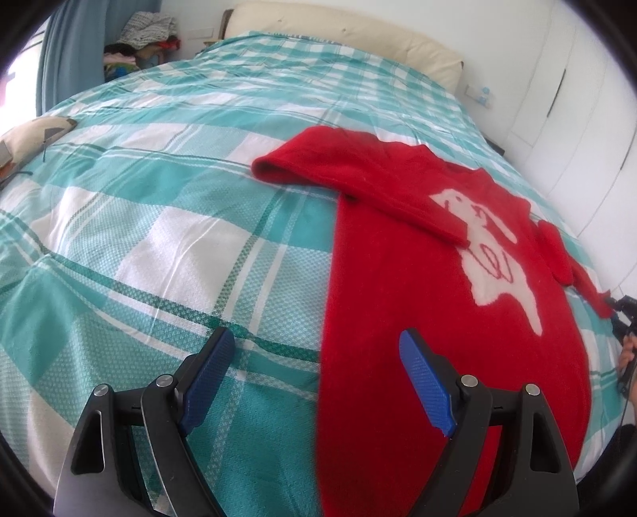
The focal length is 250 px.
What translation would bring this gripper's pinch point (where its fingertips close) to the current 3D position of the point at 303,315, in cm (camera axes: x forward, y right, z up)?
(0.8, -0.6, 0.5)

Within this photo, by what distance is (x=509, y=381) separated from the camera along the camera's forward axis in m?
0.116

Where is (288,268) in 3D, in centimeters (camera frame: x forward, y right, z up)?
(16.1, -1.8, -0.3)

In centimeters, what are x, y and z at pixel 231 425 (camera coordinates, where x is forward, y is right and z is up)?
(8.5, -3.6, -7.0)

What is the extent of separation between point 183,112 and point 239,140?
16.1cm

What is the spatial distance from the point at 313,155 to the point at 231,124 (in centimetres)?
15.2

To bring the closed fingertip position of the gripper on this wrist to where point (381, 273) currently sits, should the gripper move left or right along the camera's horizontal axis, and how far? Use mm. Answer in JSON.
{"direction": "right", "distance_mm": 45}

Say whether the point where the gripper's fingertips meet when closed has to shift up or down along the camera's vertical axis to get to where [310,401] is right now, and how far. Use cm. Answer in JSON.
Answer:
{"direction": "down", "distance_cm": 2.9}

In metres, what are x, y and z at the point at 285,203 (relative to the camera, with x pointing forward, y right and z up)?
(0.209, -0.027, 0.053)

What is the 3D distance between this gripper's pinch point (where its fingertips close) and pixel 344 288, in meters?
0.031

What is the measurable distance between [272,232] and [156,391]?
0.458 feet

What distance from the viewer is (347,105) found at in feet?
1.559

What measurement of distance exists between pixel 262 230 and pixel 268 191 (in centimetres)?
5.4

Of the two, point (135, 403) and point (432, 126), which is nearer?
point (135, 403)

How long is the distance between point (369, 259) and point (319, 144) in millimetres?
152

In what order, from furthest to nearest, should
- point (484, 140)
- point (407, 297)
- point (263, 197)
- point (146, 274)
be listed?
point (484, 140) → point (263, 197) → point (407, 297) → point (146, 274)

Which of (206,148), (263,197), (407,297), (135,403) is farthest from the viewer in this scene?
(206,148)

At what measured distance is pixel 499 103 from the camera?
4.009ft

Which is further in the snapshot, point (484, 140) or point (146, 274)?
point (484, 140)

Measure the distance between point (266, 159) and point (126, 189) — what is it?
0.466ft

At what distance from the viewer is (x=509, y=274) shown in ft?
0.652

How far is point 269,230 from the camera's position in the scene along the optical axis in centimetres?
18.2

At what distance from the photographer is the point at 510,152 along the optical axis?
1.359m

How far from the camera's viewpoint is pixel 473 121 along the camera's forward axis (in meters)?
1.405

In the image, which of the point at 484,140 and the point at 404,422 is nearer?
the point at 404,422

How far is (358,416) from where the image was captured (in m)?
0.098

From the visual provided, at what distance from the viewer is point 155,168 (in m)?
0.203
